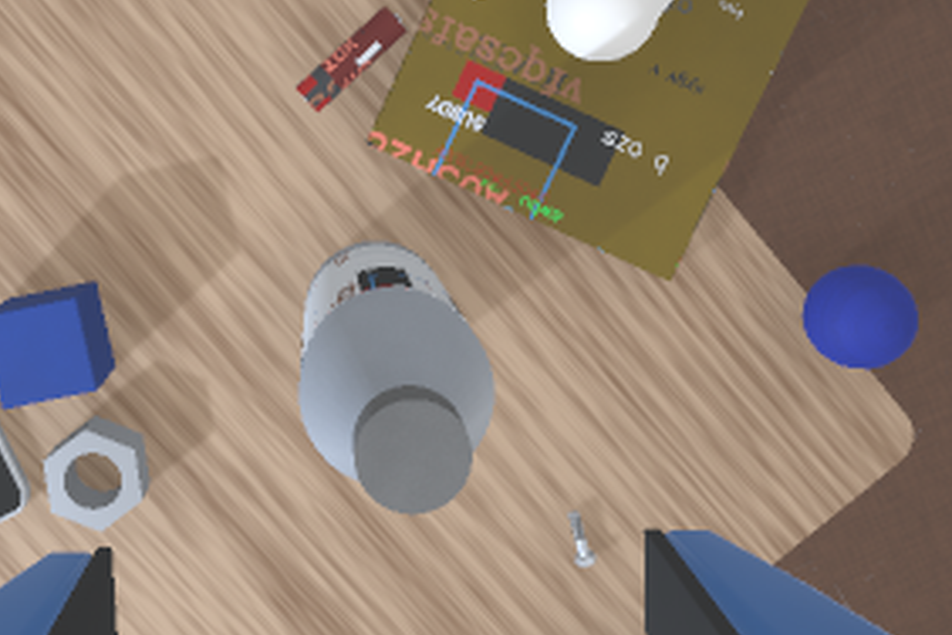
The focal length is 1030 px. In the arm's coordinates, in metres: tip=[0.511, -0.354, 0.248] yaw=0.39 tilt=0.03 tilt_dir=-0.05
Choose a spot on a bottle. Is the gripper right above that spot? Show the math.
Bottle: at (400, 363)
Where the gripper would land: (337, 238)
Gap right in the picture ≈ 0.015 m
Gap up in the picture ≈ -0.015 m
Picture right, in the arm's axes = (cos(yaw), sin(yaw)) = (cos(0.39), sin(0.39)) = (0.925, 0.380)
Picture up, in the arm's axes = (-sin(yaw), cos(yaw)) = (-0.380, 0.925)
Move = gap right × picture right + gap up × picture up = 0.015 × (0.925, 0.380) + (-0.015) × (-0.380, 0.925) = (0.020, -0.008) m
Goal = tip + move = (0.511, -0.354) + (0.020, -0.008) = (0.531, -0.362) m
Distance to move = √(0.020² + (-0.008)²) = 0.022 m
Lined up (within 0.02 m)? 0.022 ≥ 0.02, so no
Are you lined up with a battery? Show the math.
Battery: at (352, 59)
Where the gripper would land: (337, 238)
Gap right in the picture ≈ 0.010 m
Gap up in the picture ≈ 0.076 m
Picture right, in the arm's axes = (cos(yaw), sin(yaw)) = (cos(0.39), sin(0.39)) = (0.925, 0.380)
Picture up, in the arm's axes = (-sin(yaw), cos(yaw)) = (-0.380, 0.925)
Move = gap right × picture right + gap up × picture up = 0.010 × (0.925, 0.380) + 0.076 × (-0.380, 0.925) = (-0.020, 0.074) m
Goal = tip + move = (0.511, -0.354) + (-0.020, 0.074) = (0.491, -0.280) m
Distance to move = √((-0.020)² + 0.074²) = 0.077 m
Lined up (within 0.02 m)? 0.077 ≥ 0.02, so no
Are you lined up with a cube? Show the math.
Cube: at (48, 346)
Where the gripper would land: (337, 238)
Gap right in the picture ≈ -0.116 m
Gap up in the picture ≈ -0.031 m
Picture right, in the arm's axes = (cos(yaw), sin(yaw)) = (cos(0.39), sin(0.39)) = (0.925, 0.380)
Picture up, in the arm's axes = (-sin(yaw), cos(yaw)) = (-0.380, 0.925)
Move = gap right × picture right + gap up × picture up = -0.116 × (0.925, 0.380) + (-0.031) × (-0.380, 0.925) = (-0.096, -0.073) m
Goal = tip + move = (0.511, -0.354) + (-0.096, -0.073) = (0.415, -0.427) m
Distance to move = √((-0.096)² + (-0.073)²) = 0.121 m
Lined up (within 0.02 m)? 0.121 ≥ 0.02, so no
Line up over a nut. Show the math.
Nut: at (82, 494)
Where the gripper would land: (337, 238)
Gap right in the picture ≈ -0.114 m
Gap up in the picture ≈ -0.103 m
Picture right, in the arm's axes = (cos(yaw), sin(yaw)) = (cos(0.39), sin(0.39)) = (0.925, 0.380)
Picture up, in the arm's axes = (-sin(yaw), cos(yaw)) = (-0.380, 0.925)
Move = gap right × picture right + gap up × picture up = -0.114 × (0.925, 0.380) + (-0.103) × (-0.380, 0.925) = (-0.066, -0.139) m
Goal = tip + move = (0.511, -0.354) + (-0.066, -0.139) = (0.445, -0.493) m
Distance to move = √((-0.066)² + (-0.139)²) = 0.154 m
Lined up already (within 0.02 m)? 0.154 ≥ 0.02, so no
